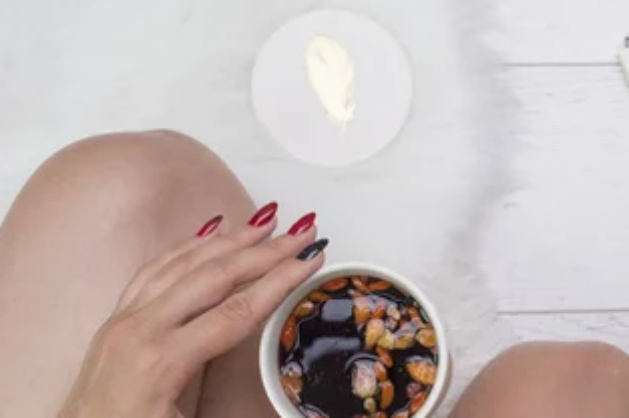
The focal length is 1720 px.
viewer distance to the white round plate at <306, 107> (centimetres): 95.3
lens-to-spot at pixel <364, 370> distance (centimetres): 74.7
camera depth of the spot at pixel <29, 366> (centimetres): 79.8
